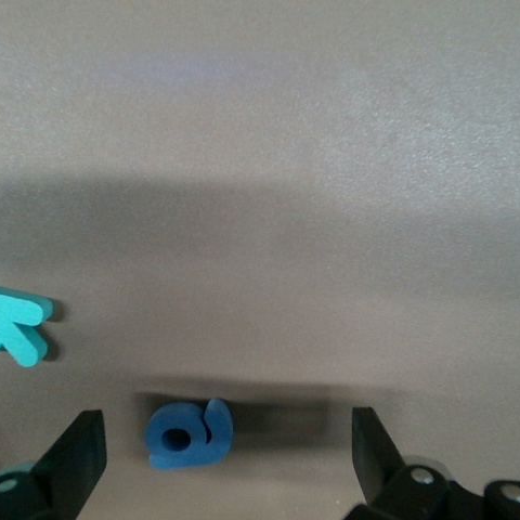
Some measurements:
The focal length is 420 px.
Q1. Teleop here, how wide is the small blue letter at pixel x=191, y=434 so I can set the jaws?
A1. 3.4 cm or so.

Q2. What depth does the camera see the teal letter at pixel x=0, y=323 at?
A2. Its depth is about 15.1 cm.

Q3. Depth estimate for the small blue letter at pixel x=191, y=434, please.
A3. Close to 15.7 cm.

